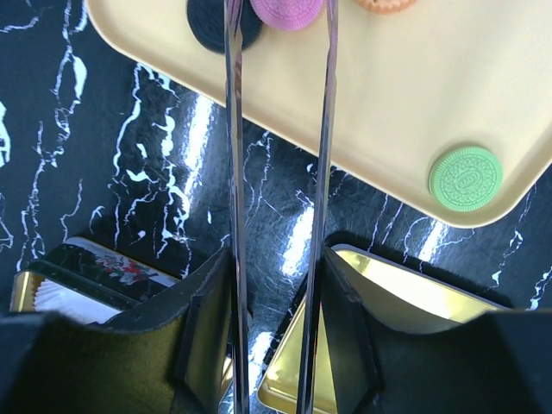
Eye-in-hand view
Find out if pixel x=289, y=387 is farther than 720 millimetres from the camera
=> no
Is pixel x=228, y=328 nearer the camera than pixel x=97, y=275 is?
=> yes
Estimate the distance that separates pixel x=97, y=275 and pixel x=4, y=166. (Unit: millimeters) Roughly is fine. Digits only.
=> 116
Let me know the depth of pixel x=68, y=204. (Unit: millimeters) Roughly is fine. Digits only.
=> 267
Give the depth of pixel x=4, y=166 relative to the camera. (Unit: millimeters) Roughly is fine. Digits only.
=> 260
